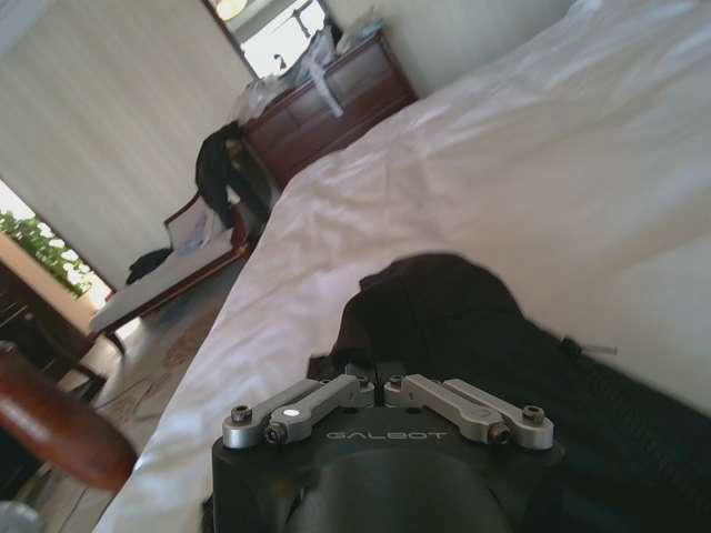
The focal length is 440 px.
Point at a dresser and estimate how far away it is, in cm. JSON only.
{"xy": [297, 130], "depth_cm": 293.0}
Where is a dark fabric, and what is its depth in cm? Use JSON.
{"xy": [147, 263], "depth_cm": 380.1}
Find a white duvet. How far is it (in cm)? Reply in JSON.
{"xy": [557, 167], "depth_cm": 55.1}
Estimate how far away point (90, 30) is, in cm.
312.1
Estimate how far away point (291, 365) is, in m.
0.554
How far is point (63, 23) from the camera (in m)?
3.110
